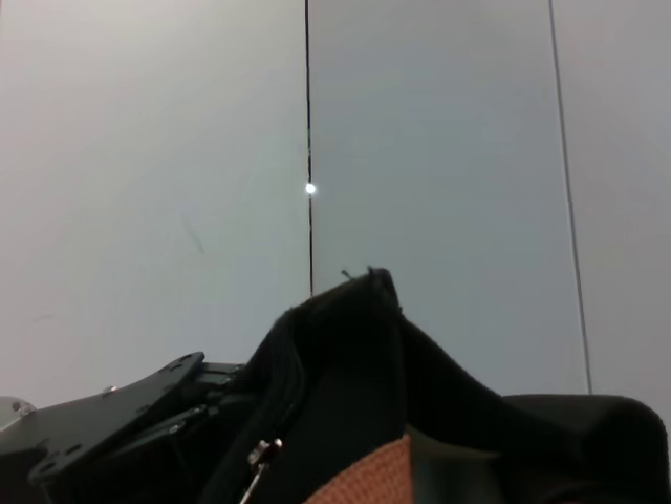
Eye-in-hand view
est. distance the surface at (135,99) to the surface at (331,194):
24.2 cm
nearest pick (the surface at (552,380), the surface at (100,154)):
the surface at (552,380)
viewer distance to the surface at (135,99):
71.0 cm
